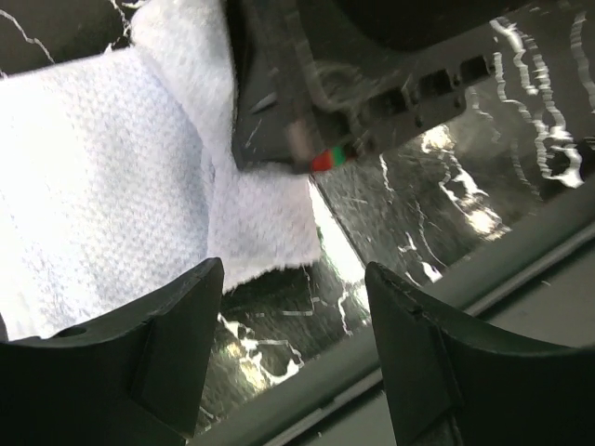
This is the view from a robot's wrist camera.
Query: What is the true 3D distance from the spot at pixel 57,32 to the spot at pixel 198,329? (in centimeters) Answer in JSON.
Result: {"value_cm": 16.7}
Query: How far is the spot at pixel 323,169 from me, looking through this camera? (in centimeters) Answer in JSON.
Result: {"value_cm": 9.6}
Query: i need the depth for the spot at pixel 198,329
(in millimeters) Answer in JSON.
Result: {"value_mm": 116}
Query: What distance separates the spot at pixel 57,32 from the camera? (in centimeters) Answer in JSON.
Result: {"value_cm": 17.7}
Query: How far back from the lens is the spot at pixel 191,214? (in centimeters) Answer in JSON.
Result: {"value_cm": 18.1}
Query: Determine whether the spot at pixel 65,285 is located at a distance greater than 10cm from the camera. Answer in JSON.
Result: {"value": true}
